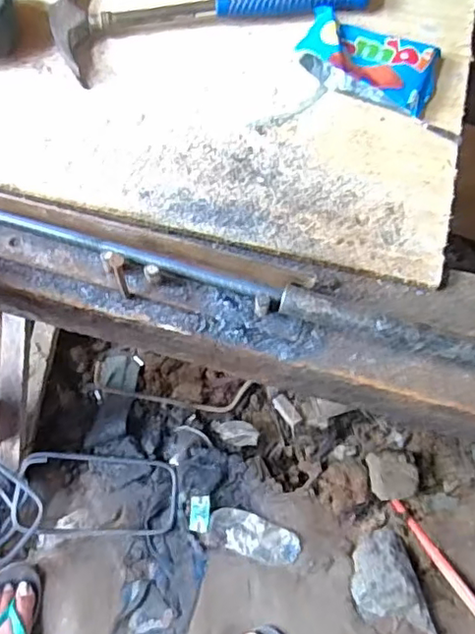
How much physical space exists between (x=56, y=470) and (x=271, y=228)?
89.2cm

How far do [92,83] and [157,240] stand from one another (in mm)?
162

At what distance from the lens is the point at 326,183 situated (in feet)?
1.534

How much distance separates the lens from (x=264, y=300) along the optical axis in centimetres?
41.9

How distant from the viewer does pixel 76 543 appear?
113.1cm

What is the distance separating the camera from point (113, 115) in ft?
1.551

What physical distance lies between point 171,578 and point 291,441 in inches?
14.38

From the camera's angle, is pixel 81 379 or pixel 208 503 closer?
pixel 208 503

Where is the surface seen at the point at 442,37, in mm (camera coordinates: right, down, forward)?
(173, -238, 514)

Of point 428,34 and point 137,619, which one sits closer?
point 428,34

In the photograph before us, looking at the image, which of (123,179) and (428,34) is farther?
(428,34)

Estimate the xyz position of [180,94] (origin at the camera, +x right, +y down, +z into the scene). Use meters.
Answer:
(-0.047, -0.184, 0.481)

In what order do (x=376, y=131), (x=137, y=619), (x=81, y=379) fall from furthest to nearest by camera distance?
(x=81, y=379)
(x=137, y=619)
(x=376, y=131)

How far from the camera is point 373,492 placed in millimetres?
1198

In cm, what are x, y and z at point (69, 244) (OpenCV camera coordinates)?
(-12.8, -5.5, 44.0)

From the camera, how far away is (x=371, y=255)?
45.2cm

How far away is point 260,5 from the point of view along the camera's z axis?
0.500 m

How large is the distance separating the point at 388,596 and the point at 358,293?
854mm

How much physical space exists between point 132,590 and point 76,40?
98.1 centimetres

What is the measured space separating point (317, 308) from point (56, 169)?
23.0cm

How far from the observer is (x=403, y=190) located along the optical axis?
0.469 metres

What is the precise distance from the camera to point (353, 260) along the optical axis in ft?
1.473

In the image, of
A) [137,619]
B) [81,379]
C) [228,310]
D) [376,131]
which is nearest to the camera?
[228,310]
